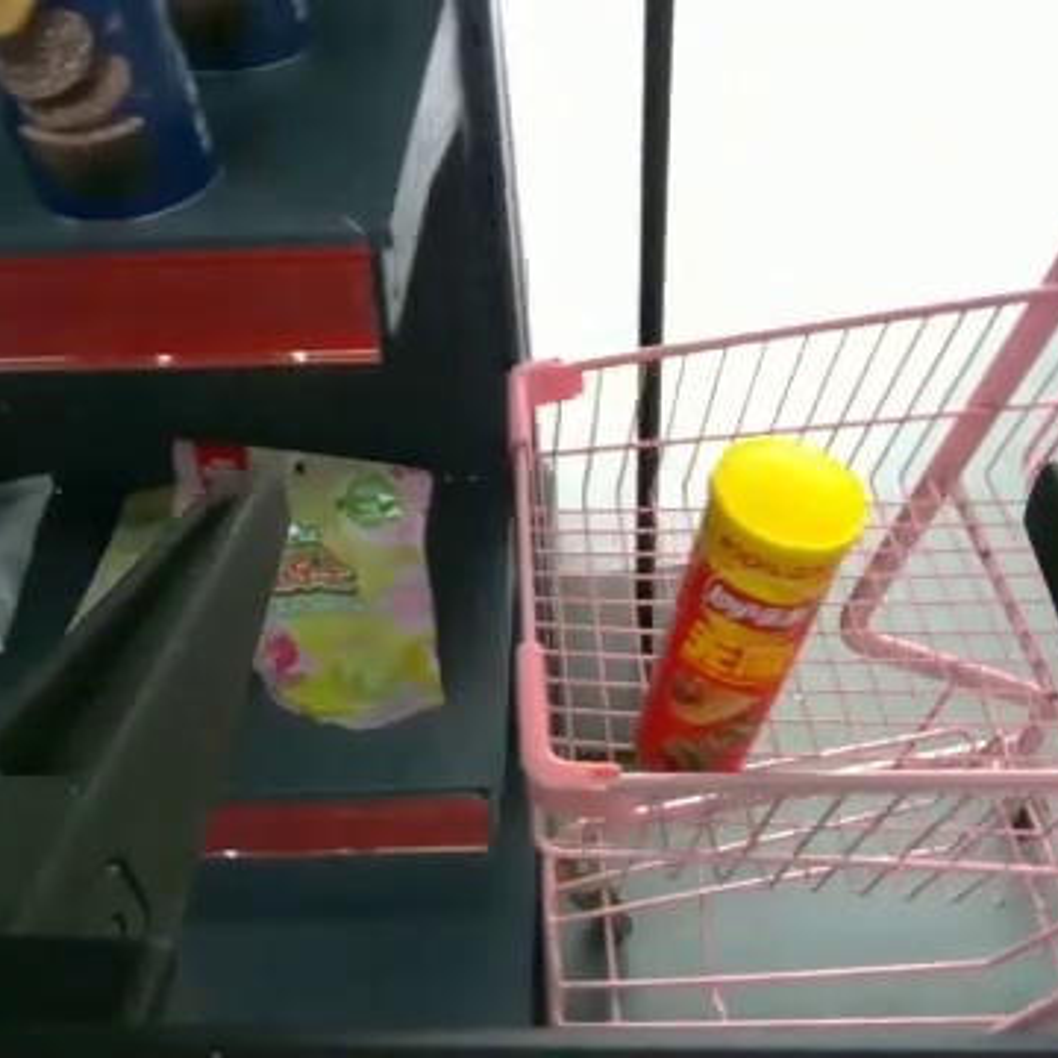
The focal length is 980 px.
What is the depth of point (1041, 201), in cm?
226.1
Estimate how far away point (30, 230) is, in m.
0.343
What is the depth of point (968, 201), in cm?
226.0
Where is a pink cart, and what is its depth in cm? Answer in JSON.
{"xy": [971, 924], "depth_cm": 107.7}
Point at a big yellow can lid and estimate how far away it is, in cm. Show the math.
Location: (789, 495)
Opposite edges: (721, 464), (860, 533)
Size in pixels = √((860 − 721)² + (533 − 464)²) = 155 px
True size ≈ 6.5 cm
Distance = focal length × true size ÷ size in pixels = 980 × 6.5 ÷ 155 = 41.1 cm
